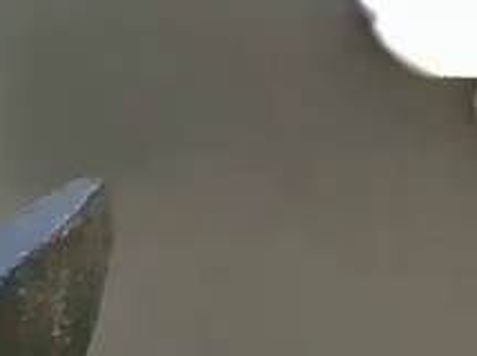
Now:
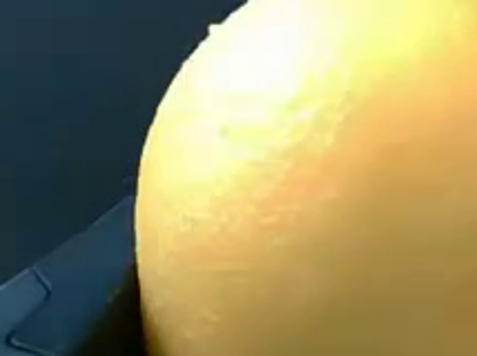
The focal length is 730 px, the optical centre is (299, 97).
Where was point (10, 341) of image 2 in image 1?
on the gripper
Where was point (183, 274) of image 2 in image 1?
moved
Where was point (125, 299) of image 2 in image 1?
on the gripper
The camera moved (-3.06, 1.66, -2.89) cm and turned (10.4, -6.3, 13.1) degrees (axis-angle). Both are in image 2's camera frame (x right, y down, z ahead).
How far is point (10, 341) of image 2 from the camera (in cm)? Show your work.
In image 1: it moves with the camera, so can't triangulate
Estimated depth: about 6.1 cm
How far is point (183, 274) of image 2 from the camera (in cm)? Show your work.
In image 1: it moved, so can't triangulate
Estimated depth: about 6.9 cm
